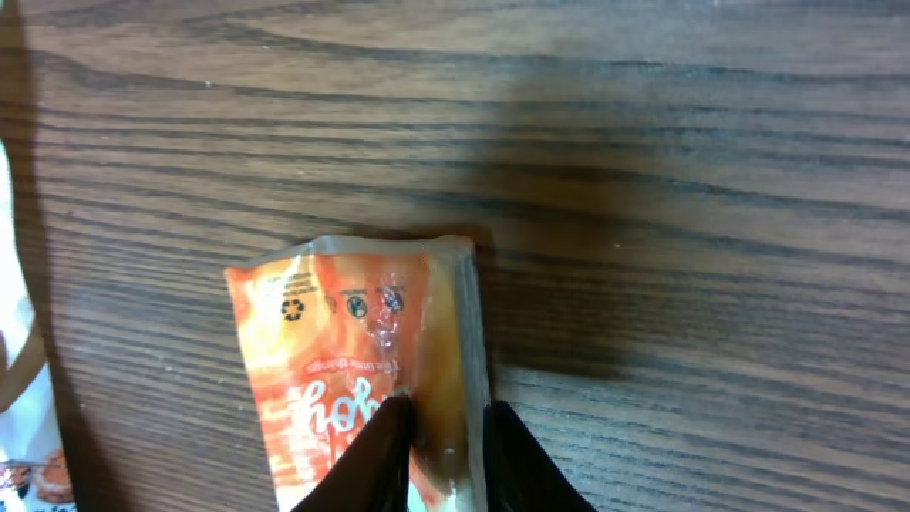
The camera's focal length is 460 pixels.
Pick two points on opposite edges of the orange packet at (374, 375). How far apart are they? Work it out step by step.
Physical size ≈ 5.7 cm
Edges: (253, 389), (485, 364)
Size in pixels = √((485 - 253)² + (389 - 364)²) = 233 px
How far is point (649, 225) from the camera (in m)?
0.097
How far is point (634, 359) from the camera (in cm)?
10.4
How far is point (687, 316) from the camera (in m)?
0.099
